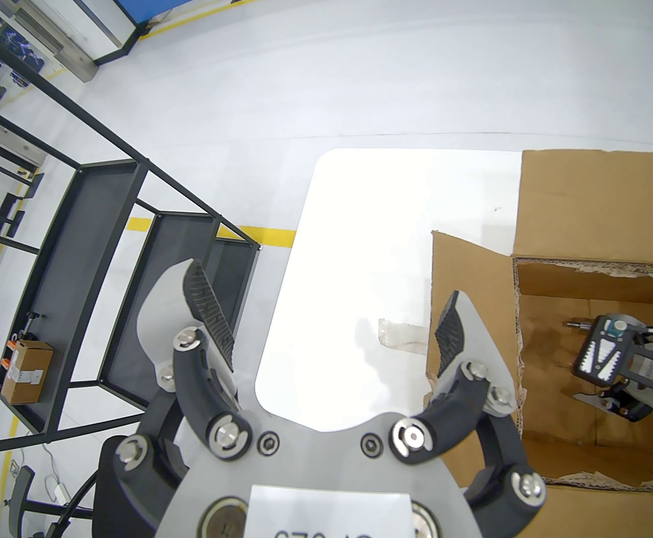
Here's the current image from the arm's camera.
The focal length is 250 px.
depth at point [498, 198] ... 449 mm.
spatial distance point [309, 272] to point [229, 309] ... 757 mm.
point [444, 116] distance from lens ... 1206 mm.
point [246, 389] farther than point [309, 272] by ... 596 mm.
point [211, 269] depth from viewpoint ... 1231 mm.
